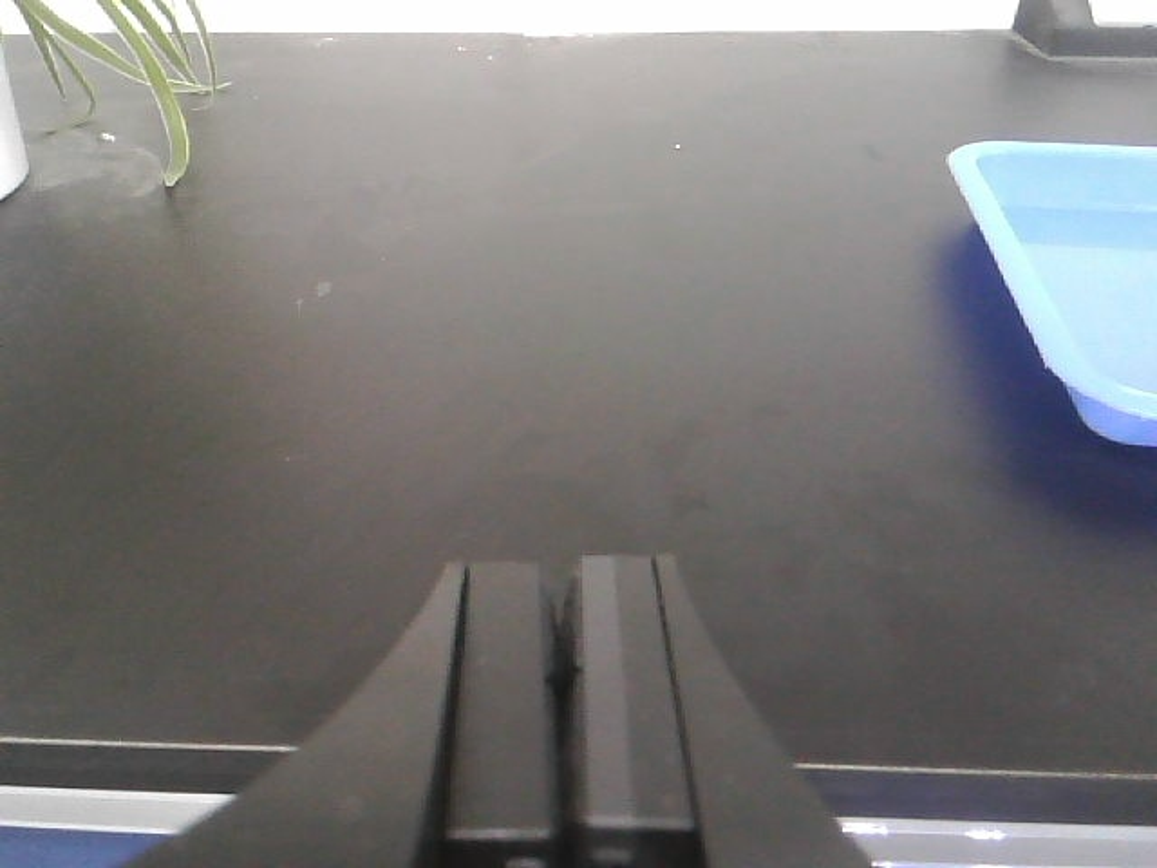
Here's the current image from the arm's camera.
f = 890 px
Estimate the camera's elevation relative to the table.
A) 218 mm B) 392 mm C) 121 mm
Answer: A)
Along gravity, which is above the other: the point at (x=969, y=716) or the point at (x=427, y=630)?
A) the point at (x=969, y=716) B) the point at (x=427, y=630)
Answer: B)
